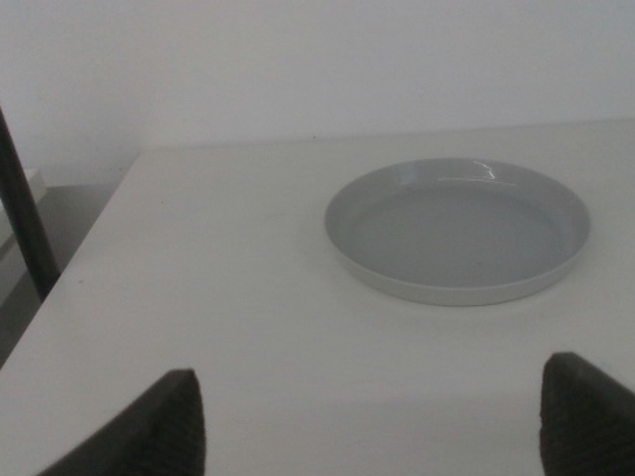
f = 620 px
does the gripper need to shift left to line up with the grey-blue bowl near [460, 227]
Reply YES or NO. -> NO
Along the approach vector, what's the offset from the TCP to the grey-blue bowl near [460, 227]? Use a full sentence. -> Projected onto the approach axis, the distance from the fingertips to the grey-blue bowl near [460, 227] comes to 34.1 centimeters.
